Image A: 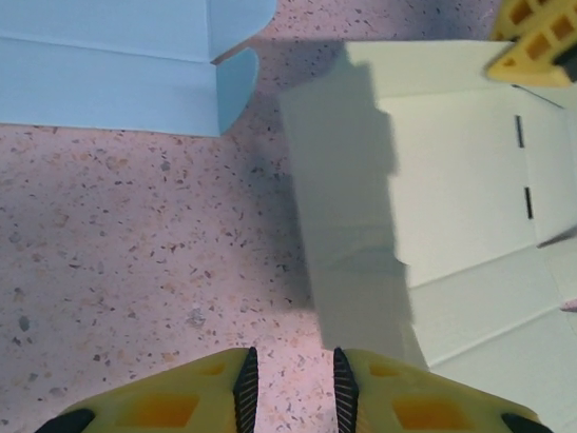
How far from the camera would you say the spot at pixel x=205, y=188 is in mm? About 195 mm.
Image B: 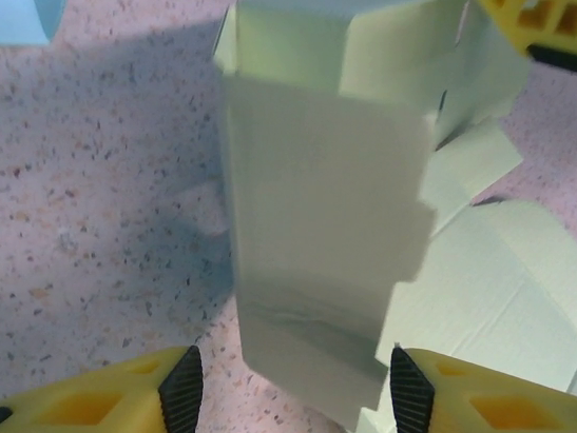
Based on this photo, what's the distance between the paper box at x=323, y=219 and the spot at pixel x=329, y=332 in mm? About 33 mm.
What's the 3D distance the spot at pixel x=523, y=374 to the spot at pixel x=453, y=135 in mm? About 141 mm.
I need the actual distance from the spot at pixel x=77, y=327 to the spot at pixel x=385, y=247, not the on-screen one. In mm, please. About 111 mm.
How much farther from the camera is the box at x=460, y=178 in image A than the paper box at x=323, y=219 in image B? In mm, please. 145 mm.
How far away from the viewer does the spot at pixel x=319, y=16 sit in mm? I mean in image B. About 100 mm.
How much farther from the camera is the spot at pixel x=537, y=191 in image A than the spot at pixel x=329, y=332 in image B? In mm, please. 157 mm.
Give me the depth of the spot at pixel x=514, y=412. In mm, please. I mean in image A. About 61 mm.
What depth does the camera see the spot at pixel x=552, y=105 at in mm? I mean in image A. About 270 mm.
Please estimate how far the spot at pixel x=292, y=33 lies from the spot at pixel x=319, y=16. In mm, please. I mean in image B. About 8 mm.
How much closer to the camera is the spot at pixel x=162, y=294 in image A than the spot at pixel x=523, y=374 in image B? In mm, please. 34 mm.
